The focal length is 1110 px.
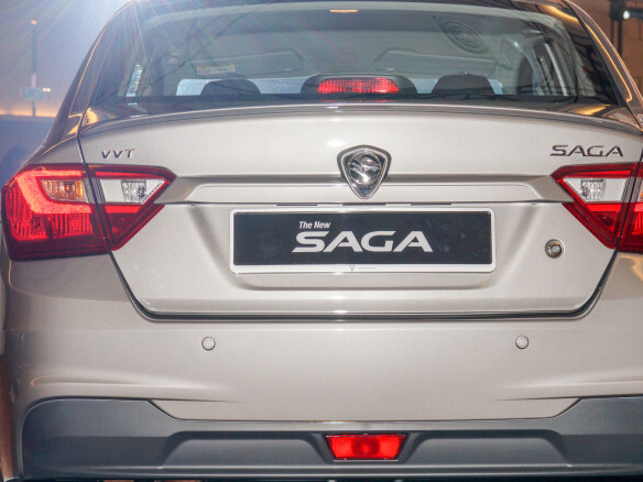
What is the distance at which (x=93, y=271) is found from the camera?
211cm

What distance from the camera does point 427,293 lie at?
206cm

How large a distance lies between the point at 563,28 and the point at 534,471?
4.29ft

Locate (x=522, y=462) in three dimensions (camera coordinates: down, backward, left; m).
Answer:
(0.42, -2.08, -0.38)

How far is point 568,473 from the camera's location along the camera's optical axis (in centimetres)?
208

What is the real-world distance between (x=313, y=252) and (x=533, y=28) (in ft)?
4.28

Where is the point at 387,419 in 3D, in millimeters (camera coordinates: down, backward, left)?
(332, -2051, -122)

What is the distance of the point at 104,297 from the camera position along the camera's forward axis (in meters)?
2.09

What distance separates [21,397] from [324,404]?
1.92ft

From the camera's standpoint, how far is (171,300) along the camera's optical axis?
207 cm

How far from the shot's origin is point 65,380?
209cm

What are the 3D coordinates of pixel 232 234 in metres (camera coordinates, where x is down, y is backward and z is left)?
(-0.01, -2.09, 0.17)

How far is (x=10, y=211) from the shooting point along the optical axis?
2202mm

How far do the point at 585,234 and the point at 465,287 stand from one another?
25 cm

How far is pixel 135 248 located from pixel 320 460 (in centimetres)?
53

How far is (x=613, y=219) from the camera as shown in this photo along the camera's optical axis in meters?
2.11

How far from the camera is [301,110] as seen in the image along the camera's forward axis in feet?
7.03

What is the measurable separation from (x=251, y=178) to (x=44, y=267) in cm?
44
